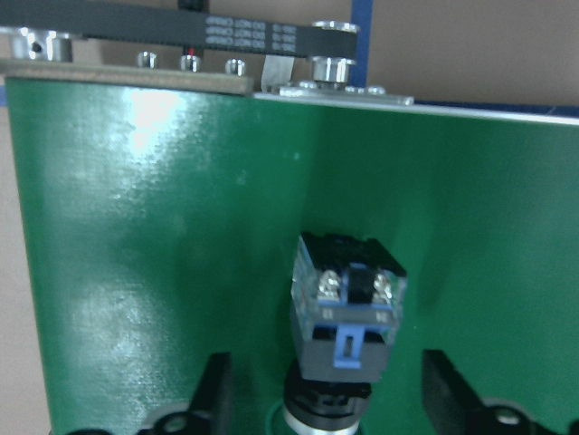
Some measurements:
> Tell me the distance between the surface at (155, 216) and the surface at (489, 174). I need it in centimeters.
~12.1 cm
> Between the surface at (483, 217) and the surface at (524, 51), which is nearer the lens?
The surface at (483, 217)
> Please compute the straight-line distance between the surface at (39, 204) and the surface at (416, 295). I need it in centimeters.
~14.2 cm
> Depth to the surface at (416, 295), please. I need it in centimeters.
~16.7 cm
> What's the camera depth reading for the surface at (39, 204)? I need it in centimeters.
~14.1 cm
